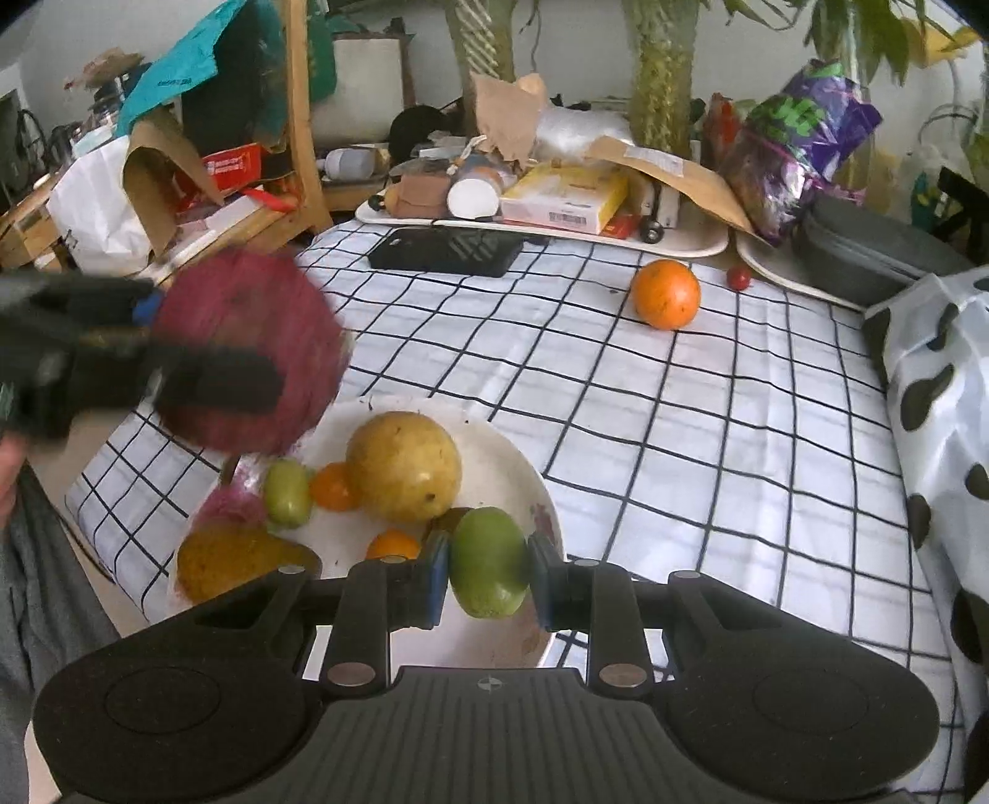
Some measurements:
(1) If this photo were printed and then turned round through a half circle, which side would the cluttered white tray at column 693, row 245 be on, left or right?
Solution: Left
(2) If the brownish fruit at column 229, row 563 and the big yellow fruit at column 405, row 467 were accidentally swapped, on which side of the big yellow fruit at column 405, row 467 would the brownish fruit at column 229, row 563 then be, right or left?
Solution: Right
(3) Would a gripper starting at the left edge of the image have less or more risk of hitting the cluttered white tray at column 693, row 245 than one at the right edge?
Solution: Less
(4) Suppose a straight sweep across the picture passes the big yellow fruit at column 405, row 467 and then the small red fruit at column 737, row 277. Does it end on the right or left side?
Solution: Right
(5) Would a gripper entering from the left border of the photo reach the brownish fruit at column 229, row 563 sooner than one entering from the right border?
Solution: Yes
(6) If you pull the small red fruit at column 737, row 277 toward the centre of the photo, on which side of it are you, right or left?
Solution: Left
